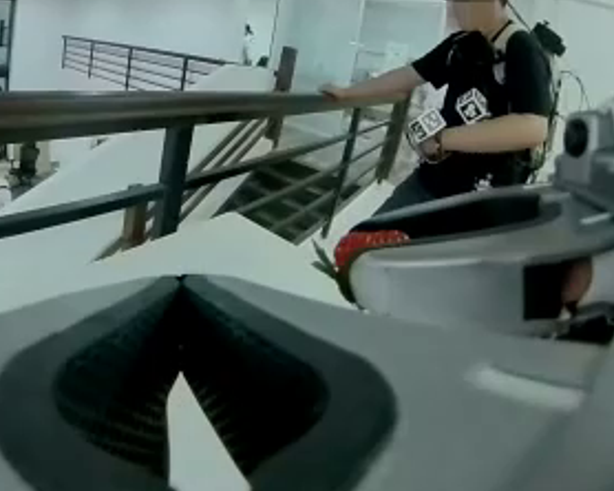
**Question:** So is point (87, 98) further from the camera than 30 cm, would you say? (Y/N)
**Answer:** Y

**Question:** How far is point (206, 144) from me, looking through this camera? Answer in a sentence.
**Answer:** It's about 313 cm away.

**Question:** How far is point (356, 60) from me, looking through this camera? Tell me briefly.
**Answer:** About 506 cm from the camera.

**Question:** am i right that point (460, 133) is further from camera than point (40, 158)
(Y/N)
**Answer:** N

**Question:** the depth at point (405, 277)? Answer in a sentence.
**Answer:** The depth is 13 cm.

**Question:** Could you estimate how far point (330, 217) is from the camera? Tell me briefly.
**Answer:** Depth: 222 cm.

